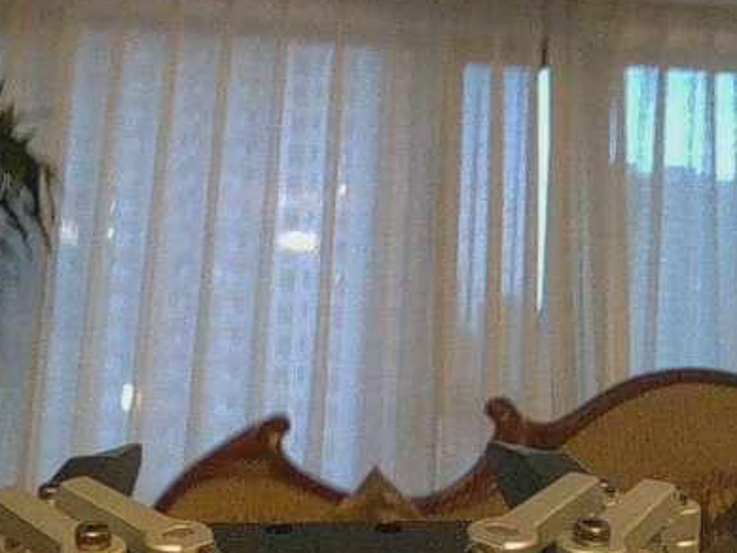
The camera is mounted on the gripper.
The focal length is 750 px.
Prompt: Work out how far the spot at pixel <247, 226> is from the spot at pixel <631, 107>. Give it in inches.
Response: 55.8 inches.

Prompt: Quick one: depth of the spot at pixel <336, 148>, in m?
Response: 2.574 meters.

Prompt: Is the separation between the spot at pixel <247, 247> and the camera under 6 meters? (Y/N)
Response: Y.

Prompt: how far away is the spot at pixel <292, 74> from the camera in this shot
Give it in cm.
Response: 258.6 centimeters.

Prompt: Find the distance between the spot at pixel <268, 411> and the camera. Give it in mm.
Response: 2432 millimeters.

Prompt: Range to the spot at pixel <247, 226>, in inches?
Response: 98.6 inches.

